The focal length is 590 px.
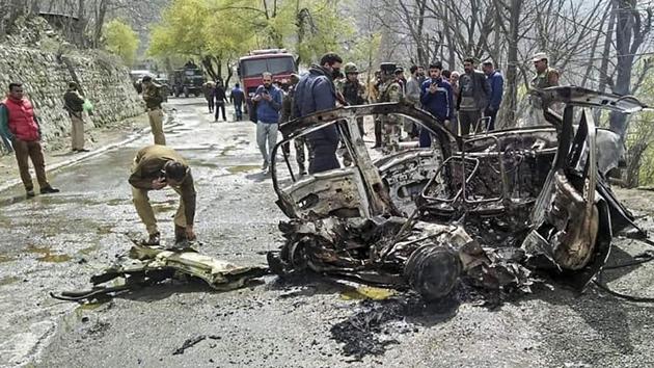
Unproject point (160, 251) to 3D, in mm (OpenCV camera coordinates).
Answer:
(-1542, 620, 5430)

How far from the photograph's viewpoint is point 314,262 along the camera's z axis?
4.86 meters

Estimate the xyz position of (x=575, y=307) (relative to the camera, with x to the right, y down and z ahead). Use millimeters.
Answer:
(1786, 884, 4215)

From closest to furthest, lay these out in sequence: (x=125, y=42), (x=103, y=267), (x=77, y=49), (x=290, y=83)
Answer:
(x=103, y=267)
(x=290, y=83)
(x=77, y=49)
(x=125, y=42)

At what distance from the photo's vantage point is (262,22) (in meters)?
38.9

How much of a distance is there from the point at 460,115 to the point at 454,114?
38 centimetres

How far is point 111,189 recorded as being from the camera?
9695 mm

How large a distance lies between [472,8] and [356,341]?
463 inches

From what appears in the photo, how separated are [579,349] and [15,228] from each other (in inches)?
258

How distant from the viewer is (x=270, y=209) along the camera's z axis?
7.88 m

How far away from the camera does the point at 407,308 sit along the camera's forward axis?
4.27m

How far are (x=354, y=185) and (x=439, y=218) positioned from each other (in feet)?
2.76

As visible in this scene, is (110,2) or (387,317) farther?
(110,2)

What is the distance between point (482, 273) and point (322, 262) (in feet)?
4.20

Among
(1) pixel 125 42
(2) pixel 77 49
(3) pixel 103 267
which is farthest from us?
(1) pixel 125 42

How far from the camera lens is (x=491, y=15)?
13836 mm

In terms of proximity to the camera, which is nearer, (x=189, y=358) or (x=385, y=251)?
(x=189, y=358)

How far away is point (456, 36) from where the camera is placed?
1485 cm

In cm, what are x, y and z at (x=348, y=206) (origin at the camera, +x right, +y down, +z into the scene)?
(19, 20, 515)

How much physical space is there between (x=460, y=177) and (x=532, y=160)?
2.27ft

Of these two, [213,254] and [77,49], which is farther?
[77,49]

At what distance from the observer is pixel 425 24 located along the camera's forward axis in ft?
61.6

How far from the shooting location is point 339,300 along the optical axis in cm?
457
